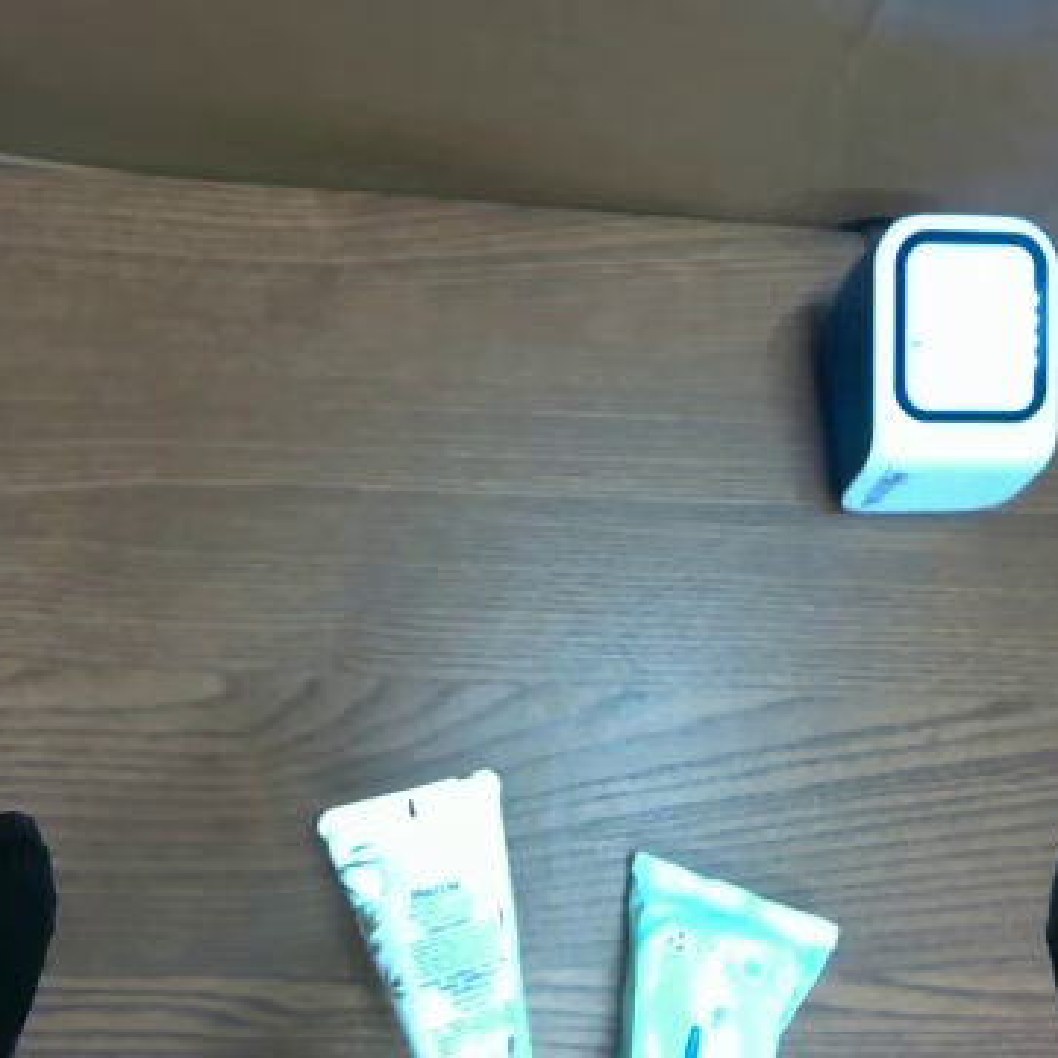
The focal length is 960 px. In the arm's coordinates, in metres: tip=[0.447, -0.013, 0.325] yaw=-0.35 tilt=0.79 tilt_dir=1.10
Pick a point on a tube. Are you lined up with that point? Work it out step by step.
Tube: at (418, 839)
Going straight down, the gripper lands at: (433, 857)
Offset right in the picture: about -0.006 m
Offset up in the picture: about 0.007 m
Picture right, in the arm's axes = (cos(yaw), sin(yaw)) = (cos(-0.35), sin(-0.35)) = (0.939, -0.343)
Picture up, in the arm's axes = (-sin(yaw), cos(yaw)) = (0.343, 0.939)
Move = offset right * picture right + offset up * picture up = -0.006 * (0.939, -0.343) + 0.007 * (0.343, 0.939) = (-0.003, 0.009) m
Target = tip + move = (0.447, -0.013) + (-0.003, 0.009) = (0.444, -0.004) m
Distance to move = sqrt((-0.003)^2 + 0.009^2) = 0.009 m
Lined up (within 0.02 m)? 0.009 < 0.02, so yes
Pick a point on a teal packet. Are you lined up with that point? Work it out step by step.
Teal packet: at (730, 953)
Going straight down, the gripper lands at: (433, 857)
Offset right in the picture: about 0.122 m
Offset up in the picture: about -0.036 m
Picture right, in the arm's axes = (cos(yaw), sin(yaw)) = (cos(-0.35), sin(-0.35)) = (0.939, -0.343)
Picture up, in the arm's axes = (-sin(yaw), cos(yaw)) = (0.343, 0.939)
Move = offset right * picture right + offset up * picture up = 0.122 * (0.939, -0.343) + (-0.036) * (0.343, 0.939) = (0.102, -0.076) m
Target = tip + move = (0.447, -0.013) + (0.102, -0.076) = (0.549, -0.089) m
Distance to move = sqrt(0.102^2 + (-0.076)^2) = 0.127 m
Lined up (within 0.02 m)? 0.127 >= 0.02, so no
